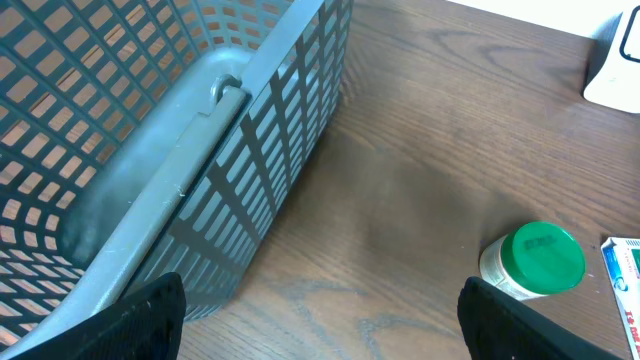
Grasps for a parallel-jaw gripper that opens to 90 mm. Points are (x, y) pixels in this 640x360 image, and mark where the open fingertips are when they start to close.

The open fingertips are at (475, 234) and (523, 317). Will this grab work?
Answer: No

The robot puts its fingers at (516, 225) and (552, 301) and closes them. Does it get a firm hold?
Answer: Yes

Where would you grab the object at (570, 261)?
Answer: [[506, 223], [555, 305]]

